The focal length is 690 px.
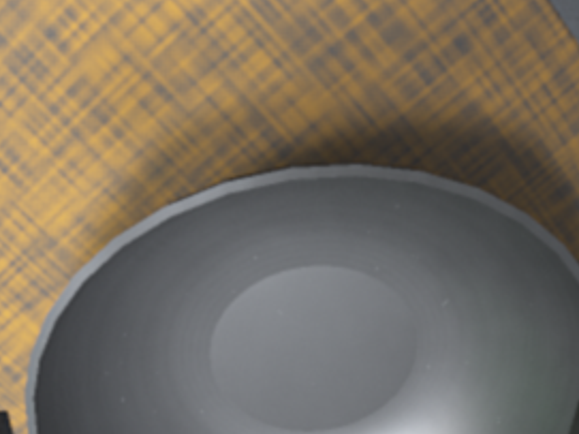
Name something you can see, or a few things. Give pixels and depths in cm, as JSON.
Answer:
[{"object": "bowl", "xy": [317, 383], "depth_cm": 26.5}]

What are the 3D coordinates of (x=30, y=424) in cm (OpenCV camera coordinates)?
(-8.3, 6.8, 20.5)

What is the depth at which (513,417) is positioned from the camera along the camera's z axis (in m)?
0.251

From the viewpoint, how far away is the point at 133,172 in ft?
0.746

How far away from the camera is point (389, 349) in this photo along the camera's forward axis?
25.9 centimetres

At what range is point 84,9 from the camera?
0.203 metres

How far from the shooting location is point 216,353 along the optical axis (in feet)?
0.840

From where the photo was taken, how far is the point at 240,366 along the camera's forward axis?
0.851 feet

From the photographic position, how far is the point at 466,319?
0.249 m

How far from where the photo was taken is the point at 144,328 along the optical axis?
0.784 feet
